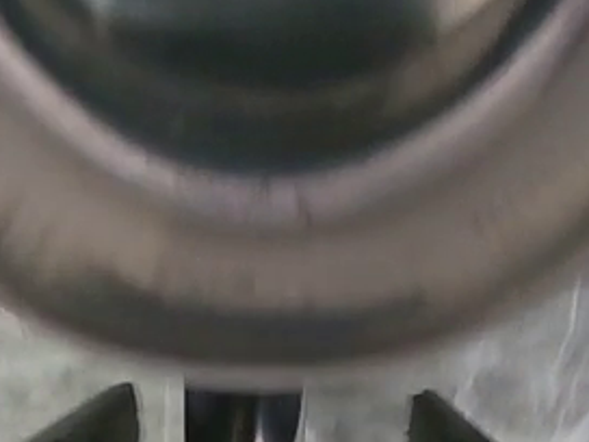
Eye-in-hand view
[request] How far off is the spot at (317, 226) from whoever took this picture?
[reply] 14.3 cm
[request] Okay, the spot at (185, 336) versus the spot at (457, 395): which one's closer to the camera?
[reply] the spot at (185, 336)
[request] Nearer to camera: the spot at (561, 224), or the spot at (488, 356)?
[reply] the spot at (561, 224)
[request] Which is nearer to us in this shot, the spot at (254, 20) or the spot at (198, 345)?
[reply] the spot at (198, 345)
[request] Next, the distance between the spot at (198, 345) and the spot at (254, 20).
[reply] 5.3 cm
